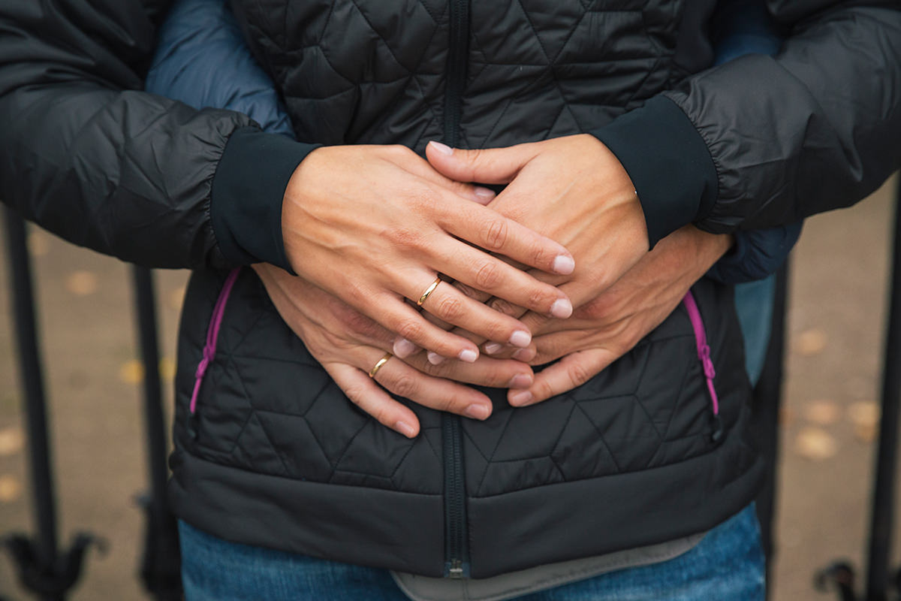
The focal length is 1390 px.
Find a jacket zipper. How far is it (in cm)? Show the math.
Location: (706, 362)
Opposite edges: (689, 290), (718, 442)
Apparent span = sqrt((718 - 689)**2 + (442 - 290)**2) = 155 px
Actual span ~ 9.2 cm
Depth = focal length * actual span / apparent span = 1390 * 9.2 / 155 = 82.5 cm
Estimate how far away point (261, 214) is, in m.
0.774
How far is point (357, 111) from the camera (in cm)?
81.1
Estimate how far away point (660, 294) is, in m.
0.814
